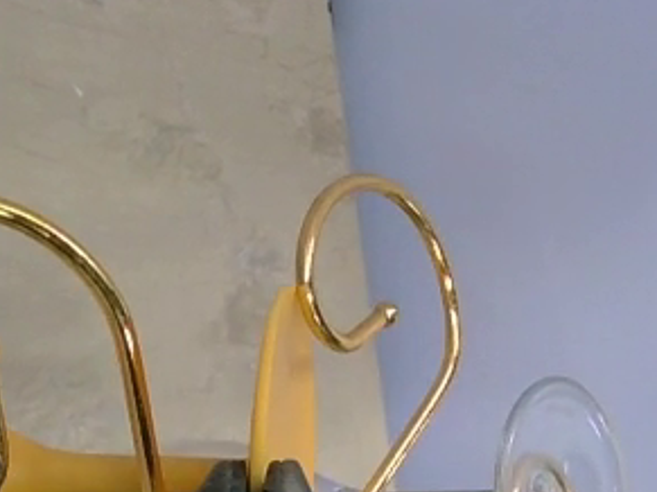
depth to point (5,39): 527 mm.
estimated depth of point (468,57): 773 mm.
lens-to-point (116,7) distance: 601 mm.
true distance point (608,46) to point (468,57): 121 mm.
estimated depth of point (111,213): 568 mm.
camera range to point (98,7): 588 mm.
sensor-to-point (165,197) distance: 607 mm.
